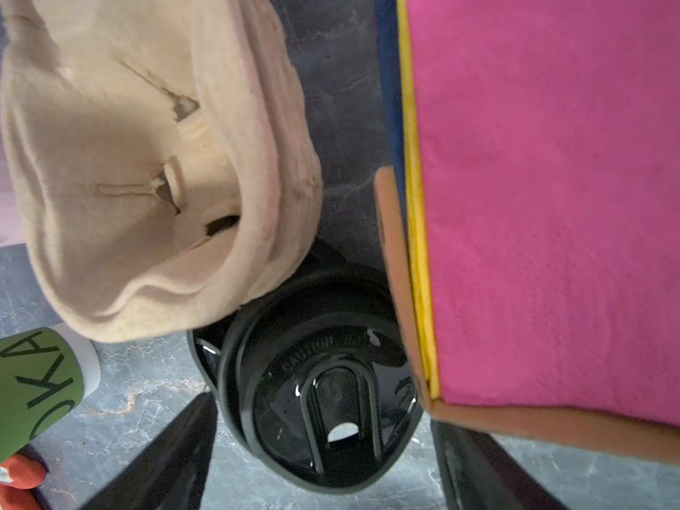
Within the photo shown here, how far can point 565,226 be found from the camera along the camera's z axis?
0.065 m

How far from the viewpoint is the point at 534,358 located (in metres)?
0.071

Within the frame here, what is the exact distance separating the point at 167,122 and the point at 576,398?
16.1 centimetres

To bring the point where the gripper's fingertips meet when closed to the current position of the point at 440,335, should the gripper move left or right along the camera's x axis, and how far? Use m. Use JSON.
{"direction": "right", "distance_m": 0.033}

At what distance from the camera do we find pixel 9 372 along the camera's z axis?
0.171 m

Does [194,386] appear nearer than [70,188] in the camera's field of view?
No

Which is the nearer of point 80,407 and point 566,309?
point 566,309

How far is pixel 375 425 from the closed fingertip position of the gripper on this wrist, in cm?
2.4

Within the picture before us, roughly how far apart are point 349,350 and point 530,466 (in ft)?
0.332

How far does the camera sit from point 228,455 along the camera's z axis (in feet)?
0.634

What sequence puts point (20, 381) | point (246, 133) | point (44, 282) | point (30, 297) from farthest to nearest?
1. point (30, 297)
2. point (20, 381)
3. point (44, 282)
4. point (246, 133)

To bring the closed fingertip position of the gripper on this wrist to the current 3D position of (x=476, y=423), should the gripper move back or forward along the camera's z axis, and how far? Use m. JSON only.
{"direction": "back", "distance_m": 0.020}

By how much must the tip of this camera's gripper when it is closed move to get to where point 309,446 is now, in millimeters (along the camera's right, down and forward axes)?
(-6, 17, 10)

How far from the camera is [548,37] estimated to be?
6.0 centimetres

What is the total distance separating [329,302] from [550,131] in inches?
2.86

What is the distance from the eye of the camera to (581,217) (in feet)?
0.210

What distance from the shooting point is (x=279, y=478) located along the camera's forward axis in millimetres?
182

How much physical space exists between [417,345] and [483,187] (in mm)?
41

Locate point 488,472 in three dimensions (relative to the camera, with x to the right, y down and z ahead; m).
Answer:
(0.036, 0.049, 0.073)

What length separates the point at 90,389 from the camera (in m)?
0.217

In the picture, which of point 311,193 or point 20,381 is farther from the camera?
point 20,381

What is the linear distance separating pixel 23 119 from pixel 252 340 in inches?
4.32

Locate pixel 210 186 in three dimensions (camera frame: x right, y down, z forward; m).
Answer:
(-0.055, -0.027, 0.117)

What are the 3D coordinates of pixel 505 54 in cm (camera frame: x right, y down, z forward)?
(3.6, -4.1, 6.4)

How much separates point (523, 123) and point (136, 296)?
10.7cm

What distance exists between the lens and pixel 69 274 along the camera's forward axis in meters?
0.095

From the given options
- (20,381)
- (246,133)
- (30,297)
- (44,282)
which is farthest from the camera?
(30,297)
